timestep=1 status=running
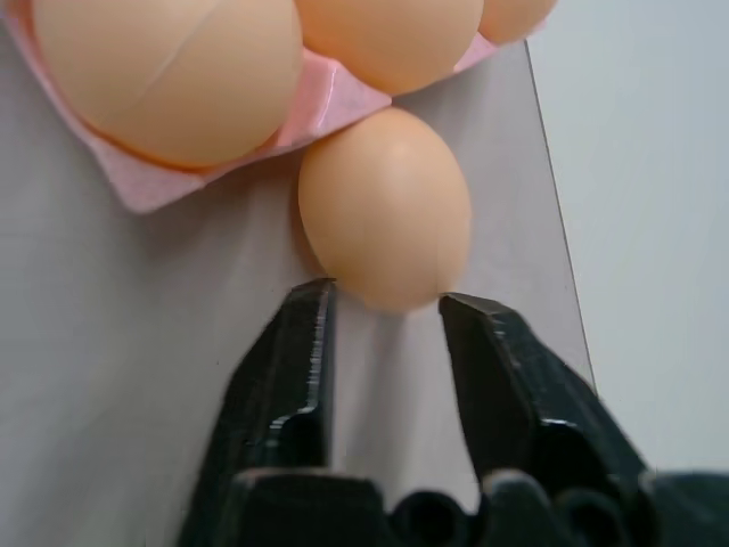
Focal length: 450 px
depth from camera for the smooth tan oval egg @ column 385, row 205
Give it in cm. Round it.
9

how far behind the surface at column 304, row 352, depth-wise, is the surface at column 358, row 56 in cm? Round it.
2

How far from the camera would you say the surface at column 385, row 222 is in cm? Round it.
9

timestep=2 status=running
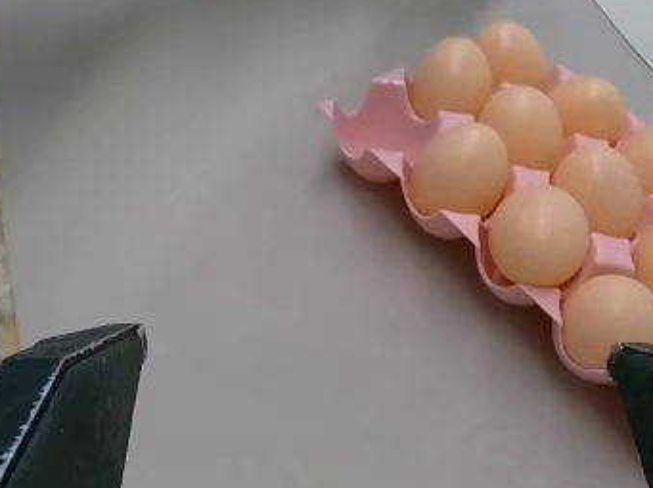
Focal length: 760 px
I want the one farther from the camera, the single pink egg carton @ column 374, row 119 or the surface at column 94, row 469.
single pink egg carton @ column 374, row 119

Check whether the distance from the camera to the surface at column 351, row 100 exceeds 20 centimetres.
Yes.

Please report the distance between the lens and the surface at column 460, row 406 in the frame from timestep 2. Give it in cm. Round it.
29

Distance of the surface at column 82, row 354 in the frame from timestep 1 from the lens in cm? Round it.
8

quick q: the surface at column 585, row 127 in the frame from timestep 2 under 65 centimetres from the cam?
Yes.

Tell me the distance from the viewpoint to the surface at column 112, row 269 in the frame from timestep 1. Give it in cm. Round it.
8

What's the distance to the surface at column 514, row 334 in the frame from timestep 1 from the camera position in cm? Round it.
7

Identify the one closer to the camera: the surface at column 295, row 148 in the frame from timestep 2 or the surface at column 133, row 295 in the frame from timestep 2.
surface at column 133, row 295 in the frame from timestep 2

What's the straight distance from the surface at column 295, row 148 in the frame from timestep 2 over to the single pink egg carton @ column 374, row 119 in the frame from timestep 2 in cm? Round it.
4

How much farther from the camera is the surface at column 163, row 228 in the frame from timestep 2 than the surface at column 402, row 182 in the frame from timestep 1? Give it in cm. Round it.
23

